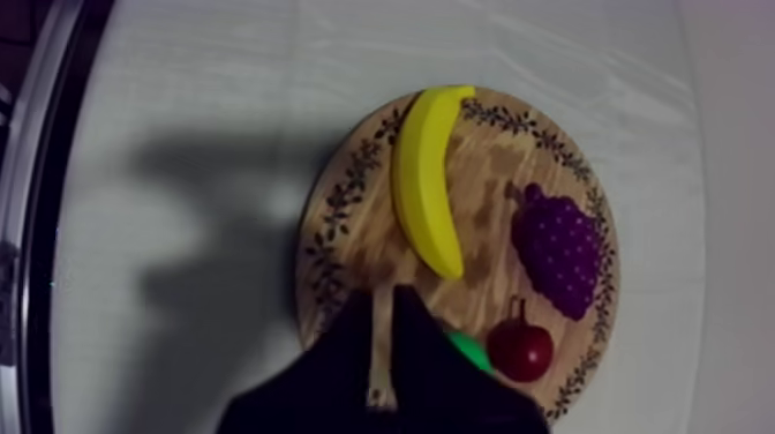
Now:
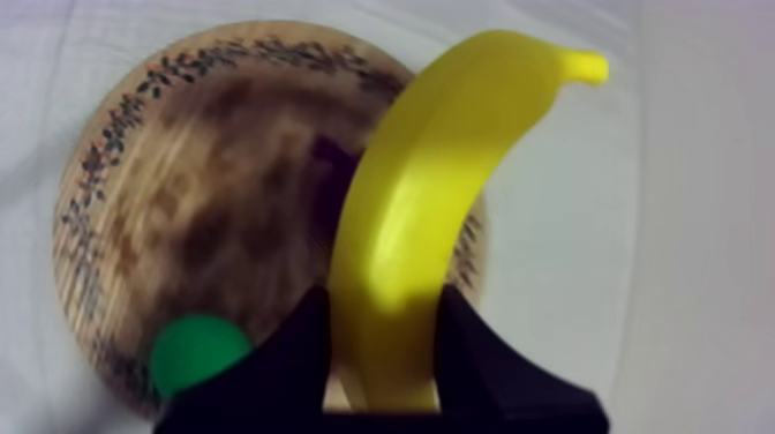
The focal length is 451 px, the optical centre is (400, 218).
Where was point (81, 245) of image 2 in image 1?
[323, 277]
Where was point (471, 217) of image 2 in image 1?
[606, 246]
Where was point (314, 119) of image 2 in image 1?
[506, 170]
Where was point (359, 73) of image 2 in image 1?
[533, 133]
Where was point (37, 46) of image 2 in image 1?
[258, 83]
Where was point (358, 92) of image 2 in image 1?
[534, 150]
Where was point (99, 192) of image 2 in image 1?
[343, 226]
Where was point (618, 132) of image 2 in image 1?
[686, 175]
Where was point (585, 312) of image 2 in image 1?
[673, 320]
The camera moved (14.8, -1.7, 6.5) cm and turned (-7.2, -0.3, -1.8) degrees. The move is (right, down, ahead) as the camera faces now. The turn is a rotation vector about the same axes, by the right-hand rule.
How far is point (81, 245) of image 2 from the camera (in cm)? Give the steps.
Same point in image 1: (323, 277)
Lens distortion: too large to triangulate
Estimated depth ≈ 22.6 cm
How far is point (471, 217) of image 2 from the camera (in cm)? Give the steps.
Same point in image 1: (606, 246)
Lens distortion: too large to triangulate
Estimated depth ≈ 33.0 cm
